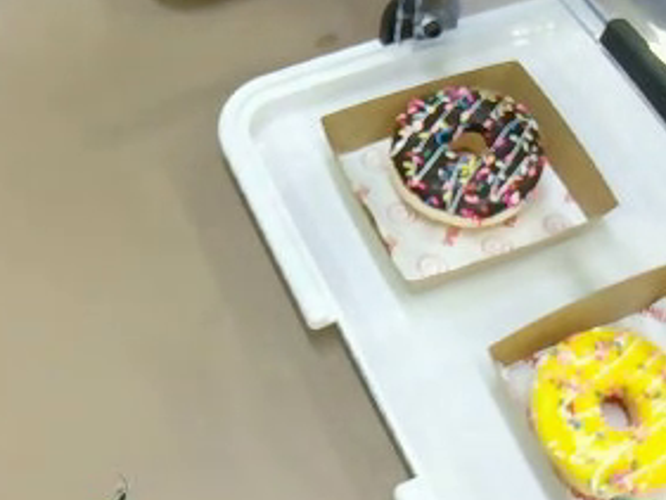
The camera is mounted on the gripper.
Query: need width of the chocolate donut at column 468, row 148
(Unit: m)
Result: 0.090 metres or so.
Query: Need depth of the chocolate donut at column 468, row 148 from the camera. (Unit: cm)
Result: 50.6 centimetres, roughly.
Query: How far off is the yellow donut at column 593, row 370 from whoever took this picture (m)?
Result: Maybe 0.433 metres.
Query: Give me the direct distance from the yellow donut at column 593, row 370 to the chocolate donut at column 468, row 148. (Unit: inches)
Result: 6.1 inches or so.
